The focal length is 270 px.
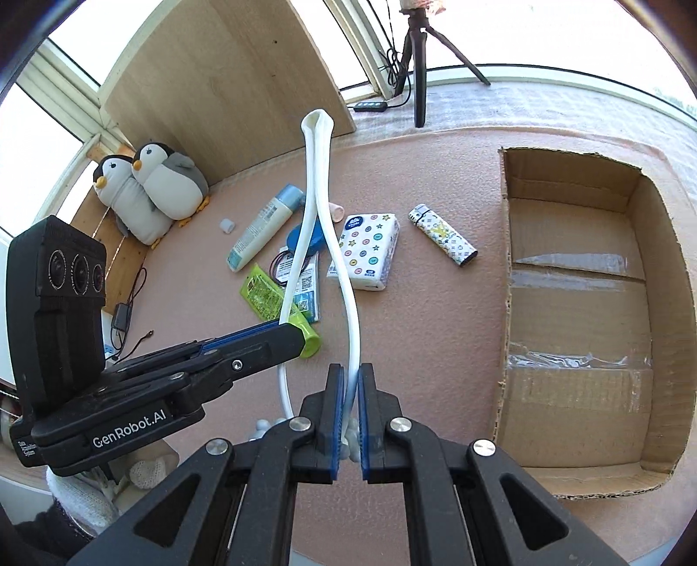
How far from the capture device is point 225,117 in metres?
0.388

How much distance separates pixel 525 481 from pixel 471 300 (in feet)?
0.603

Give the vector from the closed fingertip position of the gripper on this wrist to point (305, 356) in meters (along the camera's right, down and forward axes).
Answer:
(-0.044, 0.015, 0.124)

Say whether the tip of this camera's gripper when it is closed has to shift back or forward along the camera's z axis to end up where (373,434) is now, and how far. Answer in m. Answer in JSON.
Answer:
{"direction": "back", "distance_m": 0.054}

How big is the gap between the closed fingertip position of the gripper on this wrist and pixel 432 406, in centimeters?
10.5

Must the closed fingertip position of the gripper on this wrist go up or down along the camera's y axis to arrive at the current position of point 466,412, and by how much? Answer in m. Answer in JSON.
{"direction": "down", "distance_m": 0.049}

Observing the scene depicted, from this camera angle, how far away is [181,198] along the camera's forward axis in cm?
47.1

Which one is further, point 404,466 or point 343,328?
point 343,328

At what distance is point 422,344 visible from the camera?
0.220 m

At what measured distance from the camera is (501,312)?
20.0 centimetres

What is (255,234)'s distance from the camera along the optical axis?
13.31 inches

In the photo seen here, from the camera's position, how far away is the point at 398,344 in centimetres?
22.9

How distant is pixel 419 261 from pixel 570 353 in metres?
0.163

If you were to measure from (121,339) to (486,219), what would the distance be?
0.790m

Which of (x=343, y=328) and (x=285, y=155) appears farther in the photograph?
(x=285, y=155)

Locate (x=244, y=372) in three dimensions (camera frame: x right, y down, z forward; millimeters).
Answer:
(-52, 34, 122)

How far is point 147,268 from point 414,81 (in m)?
0.729

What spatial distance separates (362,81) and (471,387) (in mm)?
573

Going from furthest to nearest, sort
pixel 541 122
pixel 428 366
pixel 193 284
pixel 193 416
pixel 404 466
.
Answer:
pixel 193 284
pixel 541 122
pixel 428 366
pixel 193 416
pixel 404 466

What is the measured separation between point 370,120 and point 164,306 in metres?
0.512

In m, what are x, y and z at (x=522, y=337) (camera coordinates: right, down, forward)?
(0.137, 0.027, 0.181)

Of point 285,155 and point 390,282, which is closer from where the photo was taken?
point 390,282

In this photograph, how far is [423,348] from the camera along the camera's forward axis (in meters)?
0.219

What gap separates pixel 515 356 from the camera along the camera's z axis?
17.9 cm

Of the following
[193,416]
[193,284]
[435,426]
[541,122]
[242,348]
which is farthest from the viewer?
[193,284]

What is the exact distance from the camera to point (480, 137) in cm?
27.5

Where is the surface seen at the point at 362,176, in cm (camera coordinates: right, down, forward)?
(1.7, -16.7, 33.0)
